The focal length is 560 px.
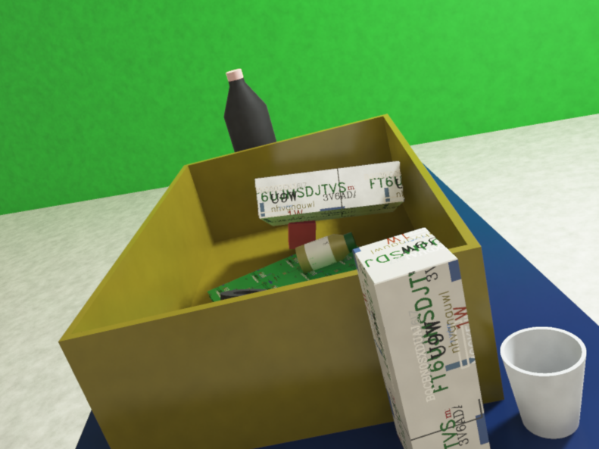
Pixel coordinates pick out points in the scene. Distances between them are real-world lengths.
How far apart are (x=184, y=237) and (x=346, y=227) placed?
294mm

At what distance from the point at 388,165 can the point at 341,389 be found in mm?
372

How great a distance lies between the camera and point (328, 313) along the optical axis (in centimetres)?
51.7

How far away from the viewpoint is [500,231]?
8.046 ft

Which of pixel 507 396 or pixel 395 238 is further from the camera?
pixel 507 396

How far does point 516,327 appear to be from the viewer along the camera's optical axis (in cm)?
64.9

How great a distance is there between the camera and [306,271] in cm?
87.0

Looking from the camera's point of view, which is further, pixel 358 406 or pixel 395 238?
pixel 358 406

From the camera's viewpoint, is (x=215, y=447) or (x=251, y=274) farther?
(x=251, y=274)

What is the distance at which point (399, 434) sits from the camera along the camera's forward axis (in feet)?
1.741

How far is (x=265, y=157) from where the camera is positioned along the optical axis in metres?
1.070

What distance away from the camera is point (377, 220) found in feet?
3.372

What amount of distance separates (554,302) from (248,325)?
0.385m

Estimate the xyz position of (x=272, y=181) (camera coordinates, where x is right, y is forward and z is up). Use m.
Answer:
(-0.040, 0.823, 0.063)

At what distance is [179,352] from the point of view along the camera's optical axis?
1.753 feet

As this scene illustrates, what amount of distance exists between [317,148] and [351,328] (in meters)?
0.591

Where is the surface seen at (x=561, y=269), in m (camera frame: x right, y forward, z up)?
(0.962, 2.063, -0.164)
